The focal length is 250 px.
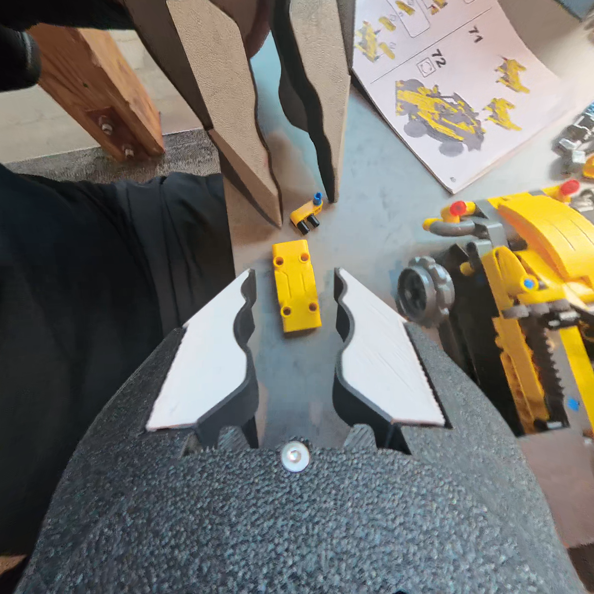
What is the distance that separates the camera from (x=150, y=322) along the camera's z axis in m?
0.236

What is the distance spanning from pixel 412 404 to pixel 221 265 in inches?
9.92

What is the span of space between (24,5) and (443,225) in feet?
1.178

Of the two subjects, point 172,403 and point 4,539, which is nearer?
point 172,403

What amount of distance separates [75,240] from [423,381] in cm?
25.7

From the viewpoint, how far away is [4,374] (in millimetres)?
142

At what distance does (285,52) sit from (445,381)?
0.521ft

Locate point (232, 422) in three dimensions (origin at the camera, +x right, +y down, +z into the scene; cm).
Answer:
(-1.8, 3.5, 6.9)

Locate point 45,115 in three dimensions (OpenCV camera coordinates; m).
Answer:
(-1.008, -0.726, 0.997)

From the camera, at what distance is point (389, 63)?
183mm

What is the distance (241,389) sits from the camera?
0.227 feet

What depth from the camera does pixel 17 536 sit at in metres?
0.171

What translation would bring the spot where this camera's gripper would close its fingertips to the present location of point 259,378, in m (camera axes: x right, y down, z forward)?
(-0.023, 0.064, 0.000)

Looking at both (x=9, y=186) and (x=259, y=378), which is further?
(x=9, y=186)

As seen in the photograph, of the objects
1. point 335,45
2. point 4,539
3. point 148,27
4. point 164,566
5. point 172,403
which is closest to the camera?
point 164,566

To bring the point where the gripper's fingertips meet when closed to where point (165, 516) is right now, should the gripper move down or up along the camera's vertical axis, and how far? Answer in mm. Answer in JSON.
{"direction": "down", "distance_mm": 52}

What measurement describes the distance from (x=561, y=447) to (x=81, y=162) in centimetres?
138.7

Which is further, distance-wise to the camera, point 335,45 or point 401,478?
point 335,45

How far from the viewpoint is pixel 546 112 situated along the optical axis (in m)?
0.181

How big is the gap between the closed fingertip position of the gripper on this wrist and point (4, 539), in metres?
0.259

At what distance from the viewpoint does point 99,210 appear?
247mm

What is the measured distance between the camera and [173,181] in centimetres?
30.3

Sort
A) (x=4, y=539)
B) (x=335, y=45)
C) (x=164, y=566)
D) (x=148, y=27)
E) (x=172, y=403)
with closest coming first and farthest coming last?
(x=164, y=566), (x=172, y=403), (x=148, y=27), (x=335, y=45), (x=4, y=539)

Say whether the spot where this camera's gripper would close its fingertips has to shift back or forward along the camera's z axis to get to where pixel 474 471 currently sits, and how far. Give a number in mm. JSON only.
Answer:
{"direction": "back", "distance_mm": 100}

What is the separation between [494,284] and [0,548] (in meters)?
0.348

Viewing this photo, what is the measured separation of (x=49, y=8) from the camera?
19.9 cm

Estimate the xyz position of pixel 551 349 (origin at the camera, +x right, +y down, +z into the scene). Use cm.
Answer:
(10.2, 2.1, 10.0)
